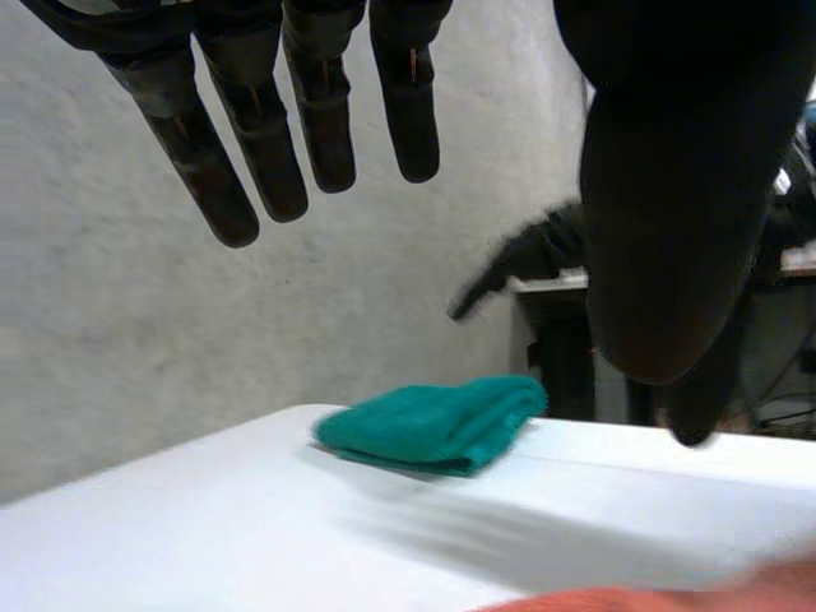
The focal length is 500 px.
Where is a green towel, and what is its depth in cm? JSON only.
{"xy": [435, 430], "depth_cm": 44.9}
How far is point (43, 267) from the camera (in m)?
0.55
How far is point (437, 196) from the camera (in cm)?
126.4
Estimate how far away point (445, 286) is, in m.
1.28
